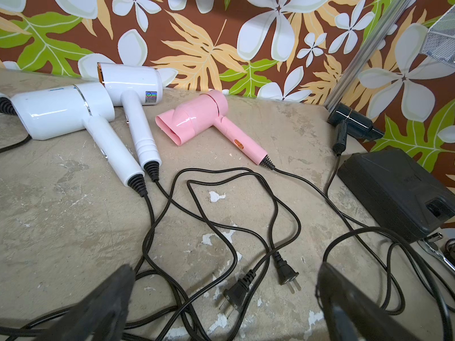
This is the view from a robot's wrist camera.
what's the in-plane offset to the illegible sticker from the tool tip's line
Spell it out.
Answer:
Left by sixteen centimetres, up by four centimetres.
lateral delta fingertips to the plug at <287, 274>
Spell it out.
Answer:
Right by eight centimetres.
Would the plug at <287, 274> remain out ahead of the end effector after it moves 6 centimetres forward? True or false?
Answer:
True.
